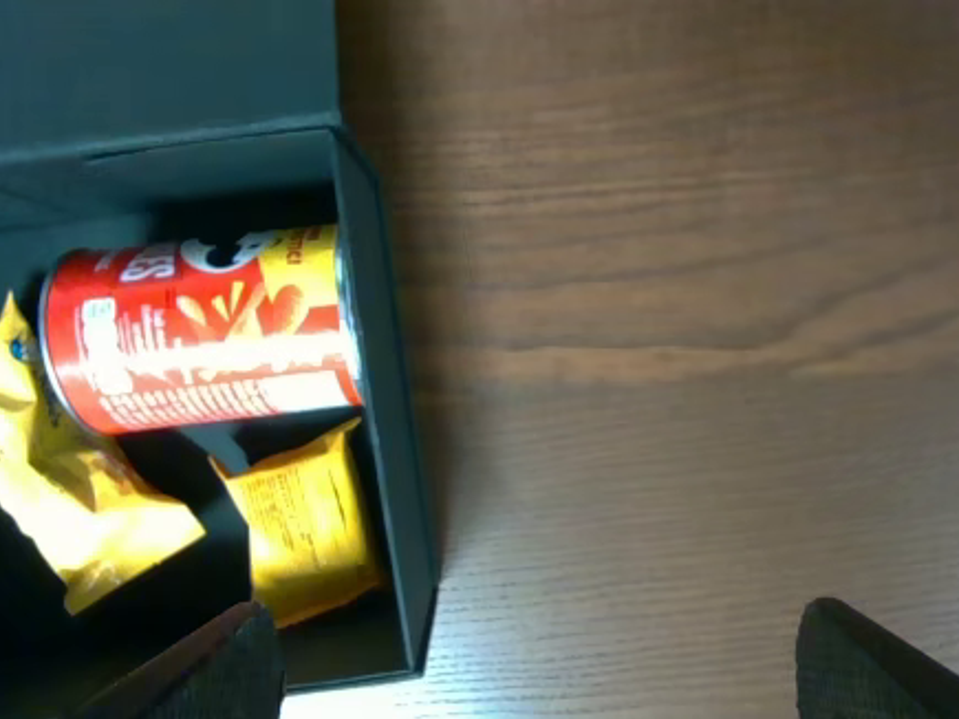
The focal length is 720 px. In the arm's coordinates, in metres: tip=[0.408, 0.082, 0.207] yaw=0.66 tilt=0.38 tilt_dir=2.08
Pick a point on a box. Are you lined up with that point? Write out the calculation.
Box: pixel (56, 129)
Going straight down, the gripper lands at: (499, 446)
Error right in the image ≈ -0.138 m
Error up in the image ≈ 0.109 m
Image right, in the arm's axes = (cos(yaw), sin(yaw)) = (cos(0.66), sin(0.66)) = (0.790, 0.613)
Image up, in the arm's axes = (-sin(yaw), cos(yaw)) = (-0.613, 0.790)
Move = error right × image right + error up × image up = -0.138 × (0.790, 0.613) + 0.109 × (-0.613, 0.790) = (-0.176, 0.002) m
Goal = tip + move = (0.408, 0.082) + (-0.176, 0.002) = (0.232, 0.084) m
Length of the move = √((-0.176)² + 0.002²) = 0.176 m
Lined up (within 0.02 m)? 0.176 ≥ 0.02, so no
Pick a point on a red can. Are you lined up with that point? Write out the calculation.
Red can: pixel (192, 329)
Going straight down, the gripper lands at: (499, 446)
Error right in the image ≈ -0.101 m
Error up in the image ≈ 0.047 m
Image right, in the arm's axes = (cos(yaw), sin(yaw)) = (cos(0.66), sin(0.66)) = (0.790, 0.613)
Image up, in the arm's axes = (-sin(yaw), cos(yaw)) = (-0.613, 0.790)
Move = error right × image right + error up × image up = -0.101 × (0.790, 0.613) + 0.047 × (-0.613, 0.790) = (-0.109, -0.025) m
Goal = tip + move = (0.408, 0.082) + (-0.109, -0.025) = (0.299, 0.057) m
Length of the move = √((-0.109)² + (-0.025)²) = 0.112 m
Lined up (within 0.02 m)? 0.112 ≥ 0.02, so no
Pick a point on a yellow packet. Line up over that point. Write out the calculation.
Yellow packet: pixel (104, 528)
Going straight down, the gripper lands at: (499, 446)
Error right in the image ≈ -0.148 m
Error up in the image ≈ -0.027 m
Image right, in the arm's axes = (cos(yaw), sin(yaw)) = (cos(0.66), sin(0.66)) = (0.790, 0.613)
Image up, in the arm's axes = (-sin(yaw), cos(yaw)) = (-0.613, 0.790)
Move = error right × image right + error up × image up = -0.148 × (0.790, 0.613) + (-0.027) × (-0.613, 0.790) = (-0.100, -0.112) m
Goal = tip + move = (0.408, 0.082) + (-0.100, -0.112) = (0.308, -0.030) m
Length of the move = √((-0.100)² + (-0.112)²) = 0.150 m
Lined up already (within 0.02 m)? 0.150 ≥ 0.02, so no
